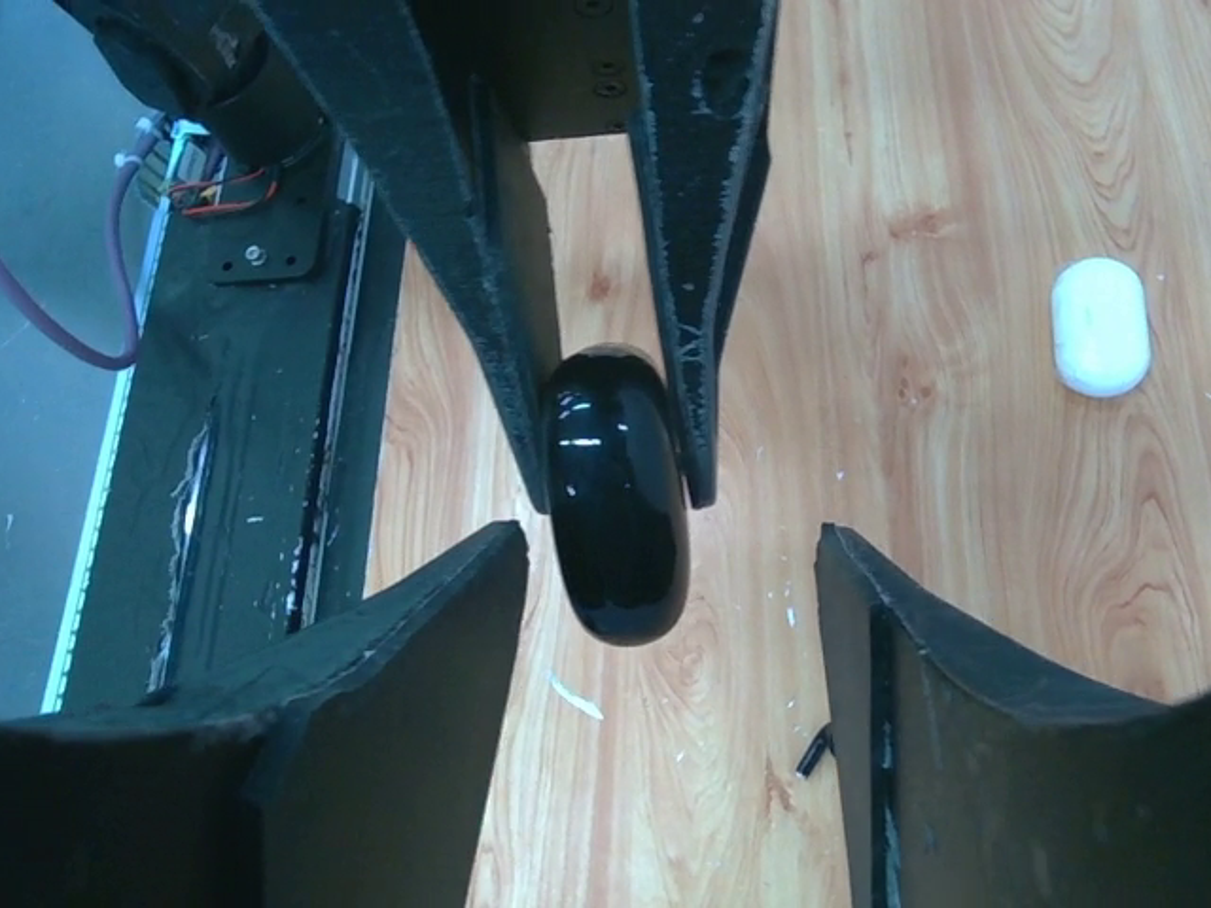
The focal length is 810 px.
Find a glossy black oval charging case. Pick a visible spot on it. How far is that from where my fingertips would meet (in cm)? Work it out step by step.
Where the fingertips would meet: pixel (663, 548), depth ≈ 14.9 cm
Glossy black oval charging case: pixel (617, 509), depth ≈ 13.1 cm
Forward = object depth − fingertip depth = 13.1 − 14.9 = -1.8 cm
Right of the fingertips ≈ -0.7 cm
Down from the fingertips ≈ -0.8 cm
Total distance = √(forward² + right² + down²) = √((-1.8)² + (-0.7)² + (-0.8)²) = 2.1 cm
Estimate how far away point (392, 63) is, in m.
0.104
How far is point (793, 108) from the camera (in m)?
0.452
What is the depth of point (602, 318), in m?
0.430
